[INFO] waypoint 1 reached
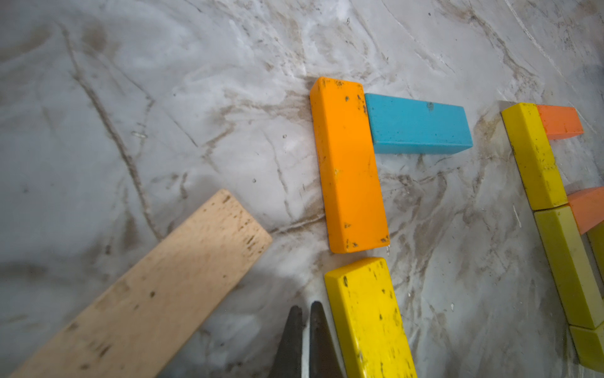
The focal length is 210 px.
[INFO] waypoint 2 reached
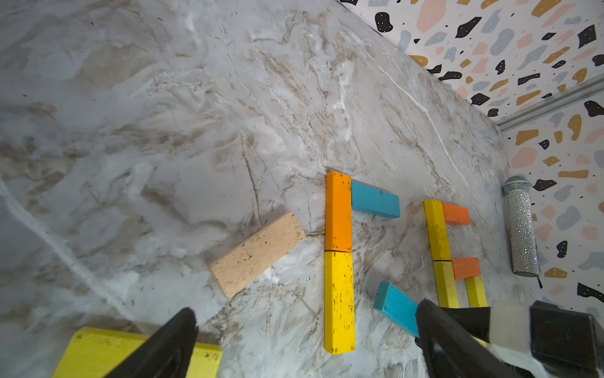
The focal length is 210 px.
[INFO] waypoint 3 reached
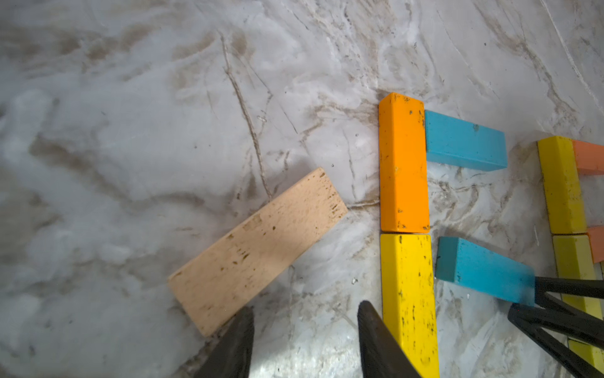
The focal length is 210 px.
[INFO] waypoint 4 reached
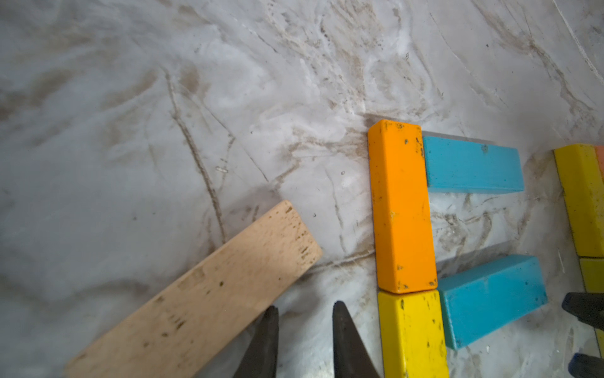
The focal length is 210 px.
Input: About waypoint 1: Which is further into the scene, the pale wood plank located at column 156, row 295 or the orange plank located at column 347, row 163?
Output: the orange plank
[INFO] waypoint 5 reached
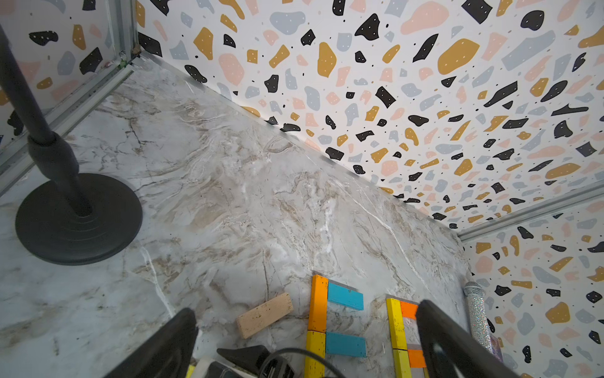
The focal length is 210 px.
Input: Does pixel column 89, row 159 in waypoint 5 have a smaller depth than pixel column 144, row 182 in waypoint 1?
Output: no
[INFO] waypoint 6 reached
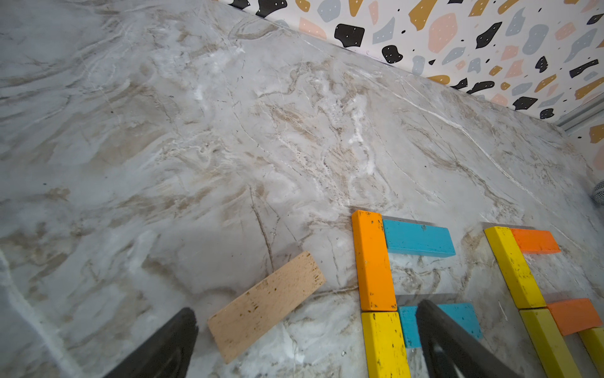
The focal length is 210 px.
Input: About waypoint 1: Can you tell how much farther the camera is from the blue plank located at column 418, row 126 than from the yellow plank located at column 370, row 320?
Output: 3.7 cm
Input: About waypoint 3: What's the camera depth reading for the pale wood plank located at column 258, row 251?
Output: 10.1 cm
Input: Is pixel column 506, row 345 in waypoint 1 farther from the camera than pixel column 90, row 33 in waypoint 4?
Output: yes
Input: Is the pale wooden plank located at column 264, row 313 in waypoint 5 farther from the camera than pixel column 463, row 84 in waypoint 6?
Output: no
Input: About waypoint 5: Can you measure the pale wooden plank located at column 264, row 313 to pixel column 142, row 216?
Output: 22.7 cm
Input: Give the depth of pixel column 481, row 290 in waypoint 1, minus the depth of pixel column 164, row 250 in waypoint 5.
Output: -16.0 cm
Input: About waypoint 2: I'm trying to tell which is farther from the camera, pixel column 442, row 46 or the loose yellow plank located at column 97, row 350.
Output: pixel column 442, row 46
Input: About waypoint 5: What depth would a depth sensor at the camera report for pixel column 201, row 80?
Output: 50.0 cm
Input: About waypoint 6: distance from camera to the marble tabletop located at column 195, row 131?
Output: 21.5 cm
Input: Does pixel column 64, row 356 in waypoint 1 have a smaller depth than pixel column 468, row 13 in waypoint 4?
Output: yes
